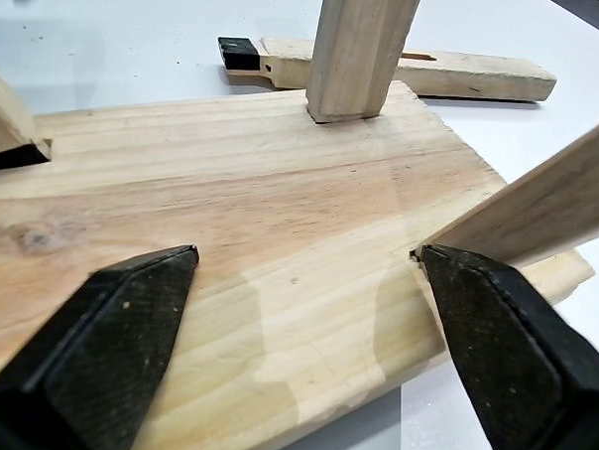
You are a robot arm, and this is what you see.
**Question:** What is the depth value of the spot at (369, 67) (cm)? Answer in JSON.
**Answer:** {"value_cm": 15.9}

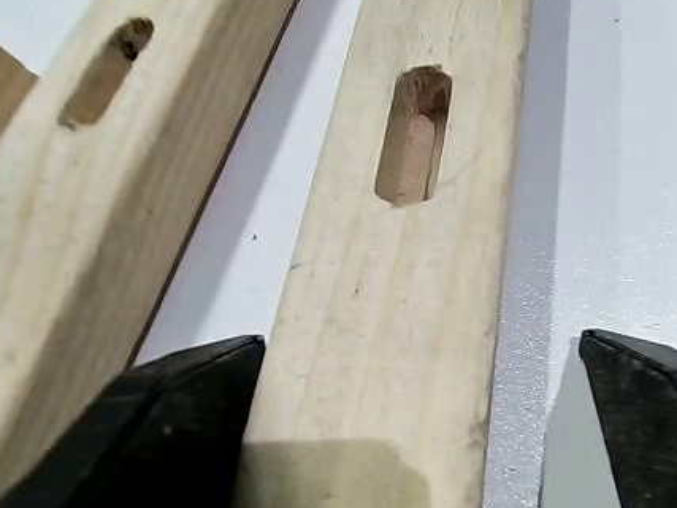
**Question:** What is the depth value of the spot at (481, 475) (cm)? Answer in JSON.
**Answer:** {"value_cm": 6.5}

